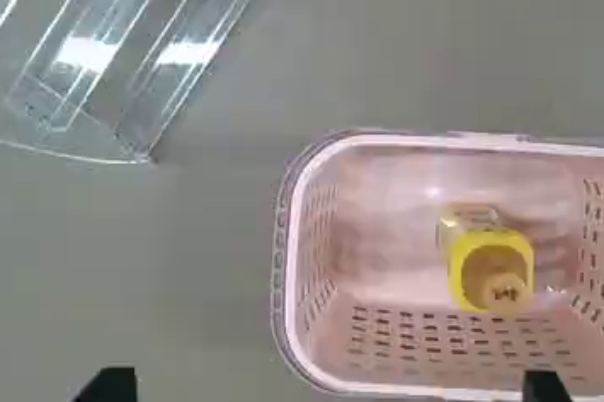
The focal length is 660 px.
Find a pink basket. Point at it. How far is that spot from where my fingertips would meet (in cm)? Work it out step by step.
Where the fingertips would meet: pixel (333, 380), depth: about 15.6 cm
Pink basket: pixel (368, 319), depth: about 61.6 cm
Ahead = object depth - fingertip depth = 61.6 - 15.6 = 46.0 cm
Right of the fingertips: about 0.8 cm
Down from the fingertips: about 9.2 cm
Total distance = sqrt(ahead^2 + right^2 + down^2) = sqrt(46.0^2 + 0.8^2 + 9.2^2) = 46.9 cm
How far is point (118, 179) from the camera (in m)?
0.66
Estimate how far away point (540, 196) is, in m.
0.64
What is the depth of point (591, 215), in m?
0.61
